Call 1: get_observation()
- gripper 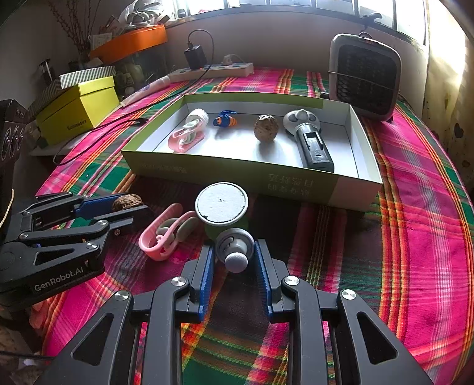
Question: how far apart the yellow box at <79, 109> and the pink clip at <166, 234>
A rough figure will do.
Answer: about 447 mm

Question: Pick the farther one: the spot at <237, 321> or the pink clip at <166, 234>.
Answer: the pink clip at <166, 234>

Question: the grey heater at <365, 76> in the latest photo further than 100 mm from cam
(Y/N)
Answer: Y

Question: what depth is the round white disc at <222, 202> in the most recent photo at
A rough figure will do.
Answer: about 120 mm

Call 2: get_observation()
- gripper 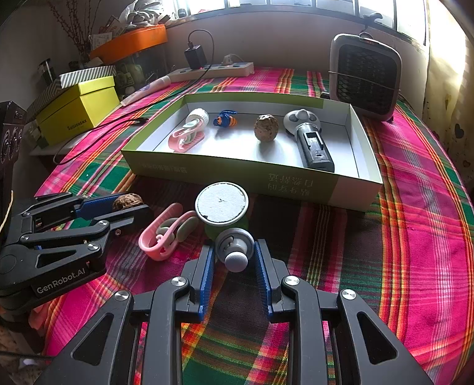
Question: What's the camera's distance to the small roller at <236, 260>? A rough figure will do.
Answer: about 99 mm

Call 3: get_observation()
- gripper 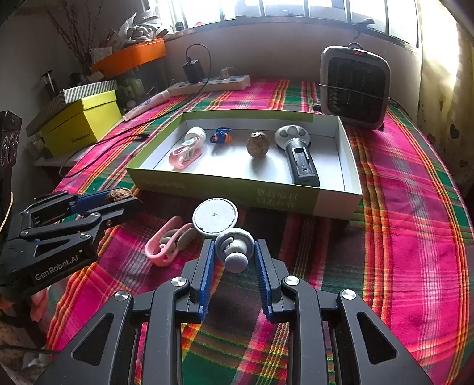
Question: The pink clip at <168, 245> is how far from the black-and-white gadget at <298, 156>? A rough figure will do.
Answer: about 149 mm

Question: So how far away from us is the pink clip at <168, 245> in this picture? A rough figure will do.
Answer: about 142 mm

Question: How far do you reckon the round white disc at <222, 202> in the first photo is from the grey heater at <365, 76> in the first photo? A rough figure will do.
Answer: about 275 mm

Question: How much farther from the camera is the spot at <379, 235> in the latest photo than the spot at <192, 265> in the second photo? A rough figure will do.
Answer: 45 mm

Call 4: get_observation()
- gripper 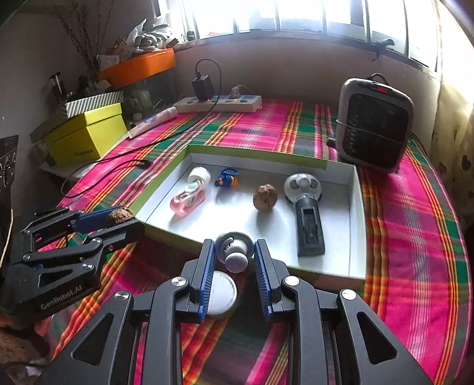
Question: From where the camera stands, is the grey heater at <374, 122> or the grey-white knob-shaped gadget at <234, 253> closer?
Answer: the grey-white knob-shaped gadget

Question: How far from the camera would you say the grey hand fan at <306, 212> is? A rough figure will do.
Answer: about 179 mm

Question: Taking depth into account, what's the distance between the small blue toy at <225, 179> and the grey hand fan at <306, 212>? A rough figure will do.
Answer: about 107 mm

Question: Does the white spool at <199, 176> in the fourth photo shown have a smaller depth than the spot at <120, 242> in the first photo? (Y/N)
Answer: N

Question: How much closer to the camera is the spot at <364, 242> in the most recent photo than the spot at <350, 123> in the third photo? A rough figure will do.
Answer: 130 mm

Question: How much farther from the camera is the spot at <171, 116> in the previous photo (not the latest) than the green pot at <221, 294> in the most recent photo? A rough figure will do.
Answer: 251 mm

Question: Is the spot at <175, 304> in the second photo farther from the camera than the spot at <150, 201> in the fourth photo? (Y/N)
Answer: N

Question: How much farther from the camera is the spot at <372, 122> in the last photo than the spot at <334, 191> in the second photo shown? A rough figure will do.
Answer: 72 mm

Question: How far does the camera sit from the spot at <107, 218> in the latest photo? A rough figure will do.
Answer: about 147 mm

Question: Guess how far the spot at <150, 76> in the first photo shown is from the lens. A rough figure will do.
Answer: about 515 mm

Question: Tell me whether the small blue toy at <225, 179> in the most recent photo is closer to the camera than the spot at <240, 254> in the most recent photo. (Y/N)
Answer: N

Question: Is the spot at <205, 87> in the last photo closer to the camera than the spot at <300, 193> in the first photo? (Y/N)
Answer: N

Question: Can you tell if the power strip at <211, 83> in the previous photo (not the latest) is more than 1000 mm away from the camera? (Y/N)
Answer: N

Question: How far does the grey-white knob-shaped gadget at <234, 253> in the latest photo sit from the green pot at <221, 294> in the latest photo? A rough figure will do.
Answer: about 48 mm

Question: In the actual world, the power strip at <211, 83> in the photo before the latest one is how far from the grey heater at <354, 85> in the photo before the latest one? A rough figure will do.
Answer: about 368 mm

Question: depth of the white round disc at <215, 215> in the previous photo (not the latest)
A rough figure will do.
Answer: about 139 mm

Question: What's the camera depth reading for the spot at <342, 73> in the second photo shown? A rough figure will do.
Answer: about 210 mm

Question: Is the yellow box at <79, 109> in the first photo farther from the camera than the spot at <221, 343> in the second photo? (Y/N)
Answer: Y

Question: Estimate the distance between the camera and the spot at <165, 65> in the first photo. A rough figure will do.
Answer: about 559 mm

